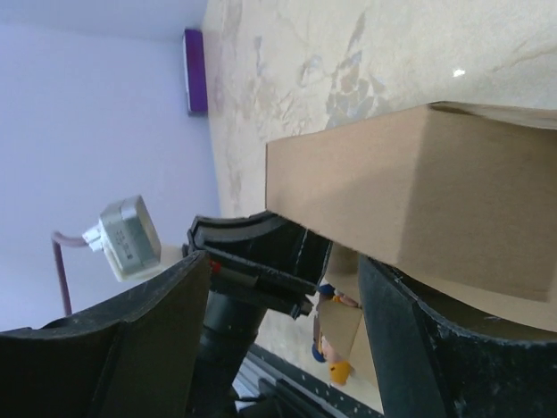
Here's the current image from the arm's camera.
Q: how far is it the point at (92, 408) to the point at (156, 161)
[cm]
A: 79.2 cm
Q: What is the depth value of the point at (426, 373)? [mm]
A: 74 mm
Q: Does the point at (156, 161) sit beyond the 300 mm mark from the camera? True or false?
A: true
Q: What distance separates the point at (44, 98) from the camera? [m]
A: 0.738 m
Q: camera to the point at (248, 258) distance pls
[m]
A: 0.251 m
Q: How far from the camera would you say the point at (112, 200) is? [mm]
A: 758 mm
